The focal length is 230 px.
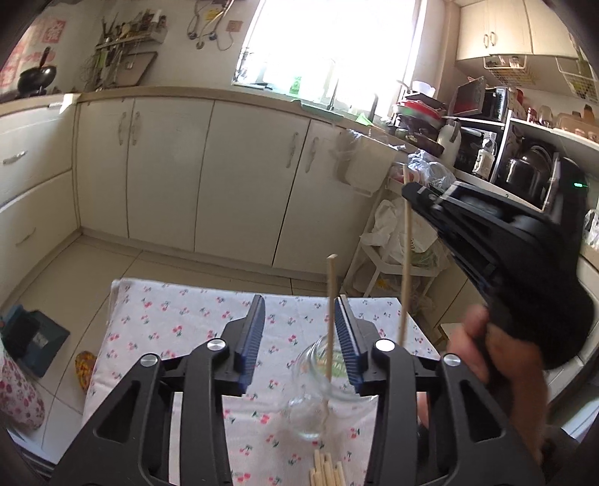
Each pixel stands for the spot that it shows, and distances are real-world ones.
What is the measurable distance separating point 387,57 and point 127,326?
186.9 cm

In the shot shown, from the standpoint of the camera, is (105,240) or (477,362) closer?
(477,362)

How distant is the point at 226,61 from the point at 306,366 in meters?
1.505

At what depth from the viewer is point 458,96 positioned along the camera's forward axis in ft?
3.379

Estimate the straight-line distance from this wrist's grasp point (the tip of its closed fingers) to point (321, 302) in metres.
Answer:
0.273

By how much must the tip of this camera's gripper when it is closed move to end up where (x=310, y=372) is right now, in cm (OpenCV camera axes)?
(1.0, 6.2, 2.3)

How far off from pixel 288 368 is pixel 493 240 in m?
0.263

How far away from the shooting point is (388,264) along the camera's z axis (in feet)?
2.623

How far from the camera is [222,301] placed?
332mm

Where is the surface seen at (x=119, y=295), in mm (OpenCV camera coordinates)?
(-271, 80, 269)

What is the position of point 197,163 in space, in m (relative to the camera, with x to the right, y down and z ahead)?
(-0.390, -0.311, 0.806)

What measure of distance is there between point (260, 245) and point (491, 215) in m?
0.962

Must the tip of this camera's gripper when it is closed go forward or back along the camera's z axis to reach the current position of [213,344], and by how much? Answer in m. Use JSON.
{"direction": "back", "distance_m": 0.052}

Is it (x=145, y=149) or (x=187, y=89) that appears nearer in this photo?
(x=187, y=89)

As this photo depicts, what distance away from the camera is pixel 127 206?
841 mm

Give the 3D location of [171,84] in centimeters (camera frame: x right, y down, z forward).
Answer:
(-76.1, -96.2, 99.1)

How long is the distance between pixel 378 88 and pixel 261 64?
783mm

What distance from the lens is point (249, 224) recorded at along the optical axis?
3.137 feet

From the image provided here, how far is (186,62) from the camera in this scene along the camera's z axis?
3.109 feet

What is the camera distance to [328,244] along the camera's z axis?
102.5cm

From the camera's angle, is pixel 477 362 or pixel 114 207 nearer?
pixel 477 362

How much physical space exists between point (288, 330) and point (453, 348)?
25.2cm

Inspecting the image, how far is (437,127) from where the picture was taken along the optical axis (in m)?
0.995

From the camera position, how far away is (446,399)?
0.047 m

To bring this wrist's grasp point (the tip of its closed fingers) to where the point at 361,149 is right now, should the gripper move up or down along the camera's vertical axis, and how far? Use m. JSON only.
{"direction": "up", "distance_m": 0.352}

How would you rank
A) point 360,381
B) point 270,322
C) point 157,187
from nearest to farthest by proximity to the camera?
point 360,381 < point 270,322 < point 157,187

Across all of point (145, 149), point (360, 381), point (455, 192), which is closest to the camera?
point (360, 381)
